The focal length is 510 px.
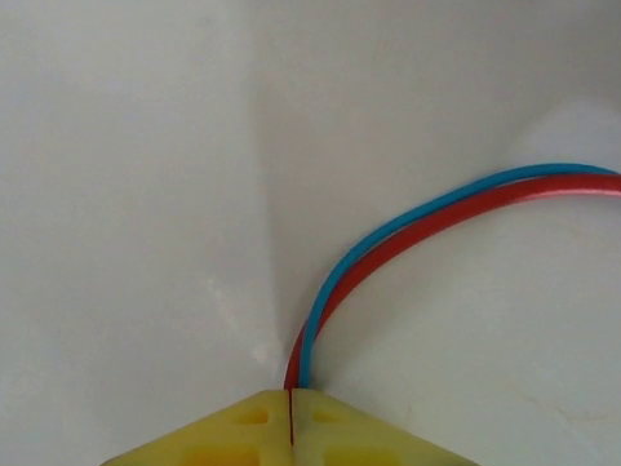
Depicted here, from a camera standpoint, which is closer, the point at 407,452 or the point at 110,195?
the point at 407,452

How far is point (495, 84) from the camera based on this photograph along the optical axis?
0.08 m

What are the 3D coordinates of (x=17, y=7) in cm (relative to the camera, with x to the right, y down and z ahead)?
(-6.3, -4.8, 10.5)

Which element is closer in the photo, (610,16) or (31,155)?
(610,16)

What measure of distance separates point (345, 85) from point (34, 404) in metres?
0.10

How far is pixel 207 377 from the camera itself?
0.331 ft

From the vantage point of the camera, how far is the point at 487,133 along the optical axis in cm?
8.2

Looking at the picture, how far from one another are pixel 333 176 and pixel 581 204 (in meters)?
0.04

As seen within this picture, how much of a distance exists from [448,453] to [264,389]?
1.55 inches

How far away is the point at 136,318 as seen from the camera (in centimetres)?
10.4

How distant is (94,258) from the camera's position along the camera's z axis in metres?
0.11

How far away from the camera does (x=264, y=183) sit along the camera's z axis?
9.3cm

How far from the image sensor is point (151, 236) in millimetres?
101

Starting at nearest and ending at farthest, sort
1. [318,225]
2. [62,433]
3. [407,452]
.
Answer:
1. [407,452]
2. [318,225]
3. [62,433]

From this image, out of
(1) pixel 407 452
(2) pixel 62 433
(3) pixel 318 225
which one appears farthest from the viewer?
(2) pixel 62 433

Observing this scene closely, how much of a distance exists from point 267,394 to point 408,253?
3.4cm

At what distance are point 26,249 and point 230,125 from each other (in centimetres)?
5.7

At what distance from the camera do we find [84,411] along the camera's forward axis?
0.11m

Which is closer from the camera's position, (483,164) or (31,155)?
(483,164)

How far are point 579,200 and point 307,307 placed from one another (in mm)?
48

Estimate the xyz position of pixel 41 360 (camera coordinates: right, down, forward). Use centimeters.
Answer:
(-6.1, 2.9, 11.2)

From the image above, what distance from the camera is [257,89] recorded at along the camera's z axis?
0.302 feet

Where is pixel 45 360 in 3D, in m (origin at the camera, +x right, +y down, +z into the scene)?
(-0.060, 0.029, 0.112)
